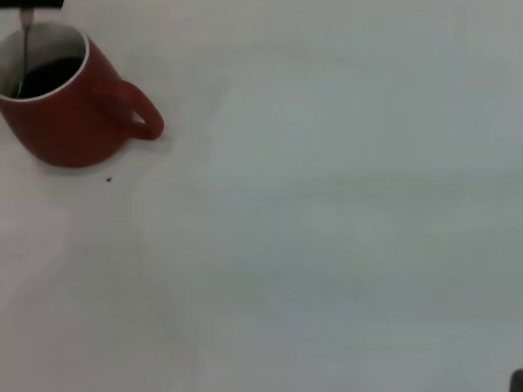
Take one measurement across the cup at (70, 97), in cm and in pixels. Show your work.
Real size ≈ 9.5 cm
Edges: (23, 144), (108, 61)
Size in the image = √((108 - 23)² + (144 - 61)²) = 119 px
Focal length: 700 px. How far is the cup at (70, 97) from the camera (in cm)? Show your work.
Distance = focal length · real size / size in the image = 700 · 9.5 / 119 = 55.9 cm
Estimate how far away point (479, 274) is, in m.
0.54
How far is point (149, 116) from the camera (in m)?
0.57
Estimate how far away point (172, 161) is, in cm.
60.0
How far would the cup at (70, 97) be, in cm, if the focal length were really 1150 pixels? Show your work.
Distance = focal length · real size / size in the image = 1150 · 9.5 / 119 = 91.8 cm
